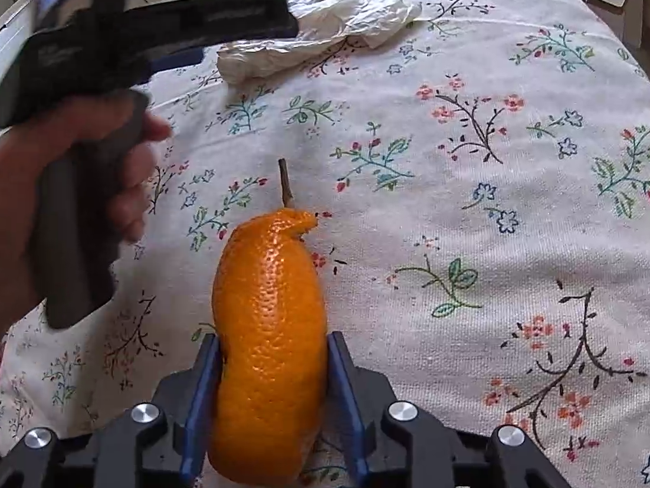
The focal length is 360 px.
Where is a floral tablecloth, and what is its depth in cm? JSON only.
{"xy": [540, 226], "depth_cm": 10.3}
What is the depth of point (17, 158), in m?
0.111
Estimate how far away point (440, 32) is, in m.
0.168
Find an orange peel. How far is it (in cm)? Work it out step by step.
Location: (269, 350)
Edges: (220, 345), (327, 346)
Span in pixels = √((327 - 220)² + (346 - 345)²) = 107 px
Real span ≈ 3.4 cm
Distance = focal length · real span / span in pixels = 360 · 3.4 / 107 = 11.4 cm
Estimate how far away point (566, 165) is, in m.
0.104
